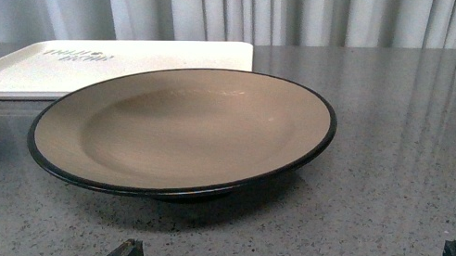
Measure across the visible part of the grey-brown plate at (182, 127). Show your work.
Actual size ≈ 20.3 cm
Edge pixels: (28, 134), (334, 134)
Size in pixels = 334 - 28 = 306 px
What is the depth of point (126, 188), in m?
0.195
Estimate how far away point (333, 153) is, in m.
0.330
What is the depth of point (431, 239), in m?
0.231
